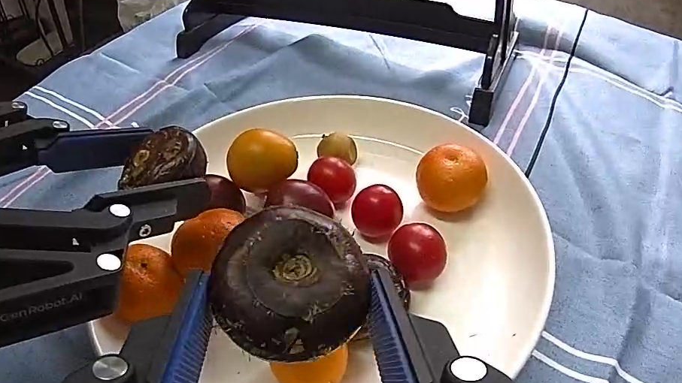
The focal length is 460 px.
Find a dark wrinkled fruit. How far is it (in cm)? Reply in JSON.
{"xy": [289, 291], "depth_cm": 11.0}
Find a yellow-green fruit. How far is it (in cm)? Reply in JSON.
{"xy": [335, 146], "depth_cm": 29.9}
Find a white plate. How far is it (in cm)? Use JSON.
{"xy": [490, 295], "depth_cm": 21.8}
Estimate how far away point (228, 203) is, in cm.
26.2
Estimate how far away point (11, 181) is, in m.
0.364
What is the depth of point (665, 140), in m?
0.297
